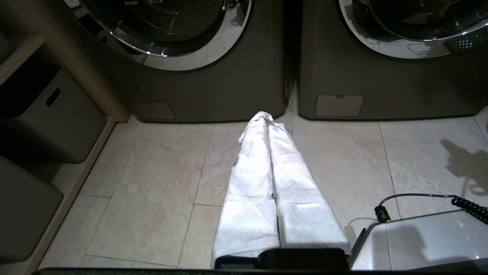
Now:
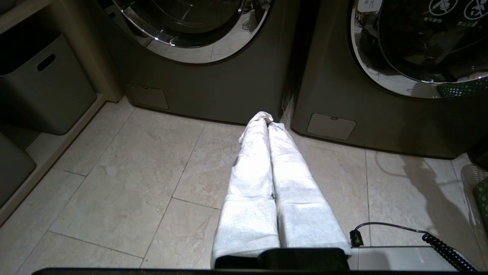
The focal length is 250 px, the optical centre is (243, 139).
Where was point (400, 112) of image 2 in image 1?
[409, 77]
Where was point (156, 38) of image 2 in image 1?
[148, 52]
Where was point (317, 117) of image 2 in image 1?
[323, 98]
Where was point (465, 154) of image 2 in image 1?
[487, 107]
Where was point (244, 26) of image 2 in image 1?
[233, 22]
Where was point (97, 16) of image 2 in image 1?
[90, 43]
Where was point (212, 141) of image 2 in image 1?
[224, 142]
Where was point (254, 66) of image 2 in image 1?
[249, 60]
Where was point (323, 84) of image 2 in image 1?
[323, 64]
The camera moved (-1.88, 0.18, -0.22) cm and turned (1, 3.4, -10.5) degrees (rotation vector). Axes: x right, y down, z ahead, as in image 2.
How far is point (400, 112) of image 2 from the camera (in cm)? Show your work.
In image 1: (409, 77)
Lens distortion: small
Without the rotation = (409, 77) rotated by (-1, -3.4, 10.5) degrees = (396, 112)
Parallax in x = 396 − 400 = -4 px, too small to triangulate
Depth by eye ≈ 84.3 cm
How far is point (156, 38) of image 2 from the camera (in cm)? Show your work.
In image 1: (148, 52)
Lens distortion: small
Without the rotation = (148, 52) rotated by (-1, -3.4, 10.5) degrees = (149, 37)
Parallax in x = 149 − 156 = -7 px, too small to triangulate
Depth by eye ≈ 83.0 cm
